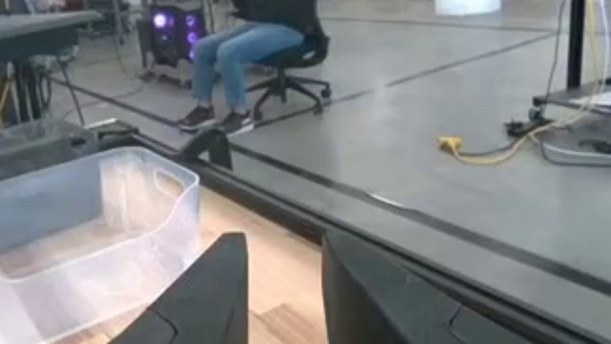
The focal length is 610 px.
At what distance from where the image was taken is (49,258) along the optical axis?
1.705 ft

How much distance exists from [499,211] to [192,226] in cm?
227.6

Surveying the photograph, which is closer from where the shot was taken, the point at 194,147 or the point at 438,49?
the point at 194,147

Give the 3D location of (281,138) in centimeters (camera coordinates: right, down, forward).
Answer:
(-15.7, -20.2, 361.2)

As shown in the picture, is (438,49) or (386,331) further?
(438,49)

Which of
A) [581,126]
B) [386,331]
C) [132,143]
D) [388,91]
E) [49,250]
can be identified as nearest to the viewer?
[386,331]

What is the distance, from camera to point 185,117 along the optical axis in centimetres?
401.5

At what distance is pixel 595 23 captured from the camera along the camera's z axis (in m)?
4.39

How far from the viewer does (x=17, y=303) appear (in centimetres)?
37.3

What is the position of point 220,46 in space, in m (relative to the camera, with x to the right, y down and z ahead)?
(-0.516, -0.757, 3.603)

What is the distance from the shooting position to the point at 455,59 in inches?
190.18

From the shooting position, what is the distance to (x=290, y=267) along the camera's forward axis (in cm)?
49.1

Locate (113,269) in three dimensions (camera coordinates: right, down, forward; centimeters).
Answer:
(-13.2, 6.7, 40.8)

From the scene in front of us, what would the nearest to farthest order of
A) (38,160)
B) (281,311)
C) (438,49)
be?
(281,311) → (38,160) → (438,49)

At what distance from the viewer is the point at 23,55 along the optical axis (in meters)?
1.14

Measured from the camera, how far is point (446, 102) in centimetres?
395.6

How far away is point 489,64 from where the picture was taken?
465.8 centimetres

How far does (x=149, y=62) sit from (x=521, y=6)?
3.52 metres

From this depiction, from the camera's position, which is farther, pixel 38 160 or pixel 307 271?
pixel 38 160

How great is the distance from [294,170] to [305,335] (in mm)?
2726

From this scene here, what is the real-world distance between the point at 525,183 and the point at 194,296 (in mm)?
2885

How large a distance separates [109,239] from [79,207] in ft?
0.14
